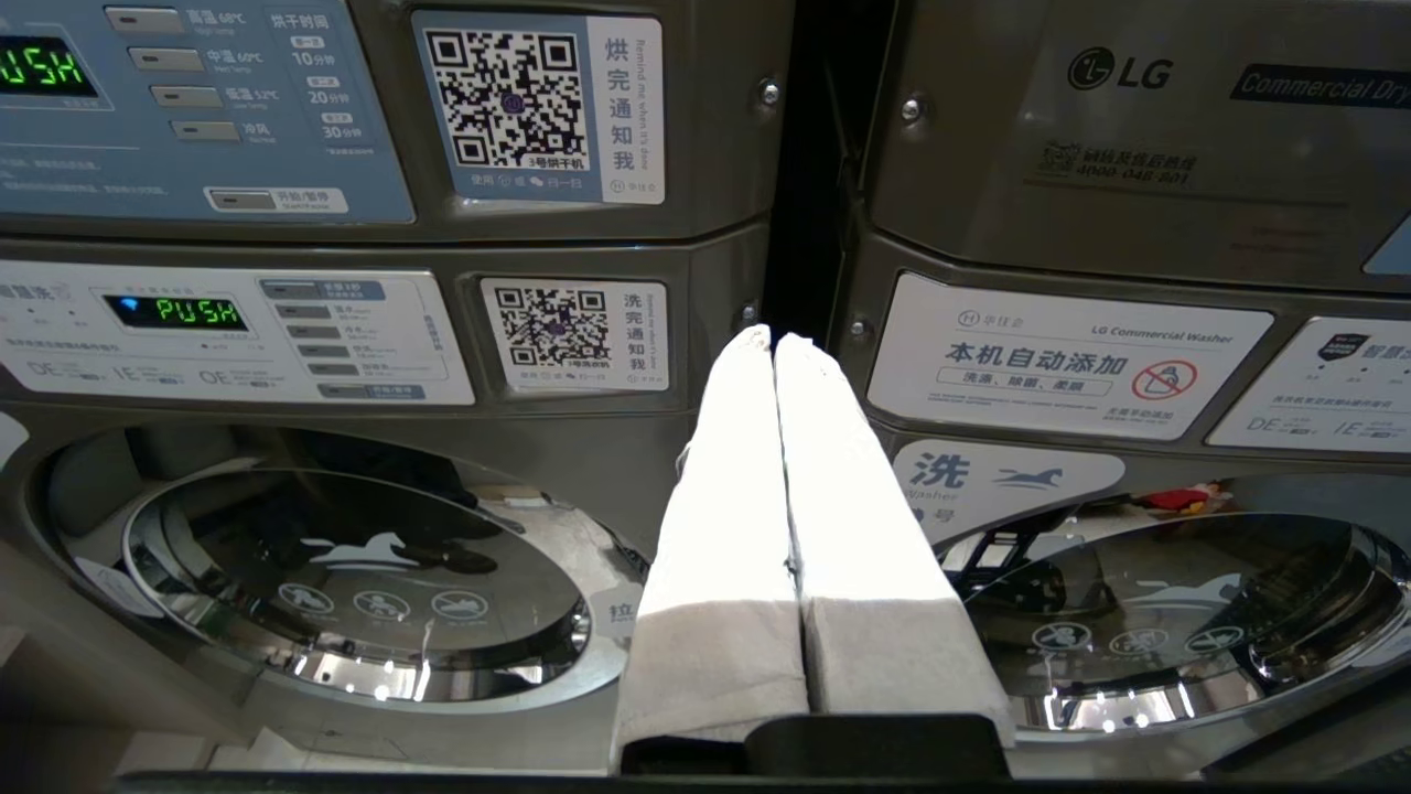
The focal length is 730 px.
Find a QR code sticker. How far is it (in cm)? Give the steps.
Pixel: (507, 70)
Opposite edges: (440, 99), (584, 99)
Size in the image = 584 - 440 = 144 px
Actual size: about 6.1 cm
Distance from the camera = focal length * actual size / size in the image = 730 * 6.1 / 144 = 30.9 cm
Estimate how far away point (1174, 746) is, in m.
0.900
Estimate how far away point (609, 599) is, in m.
0.665
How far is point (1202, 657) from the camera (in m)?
0.720
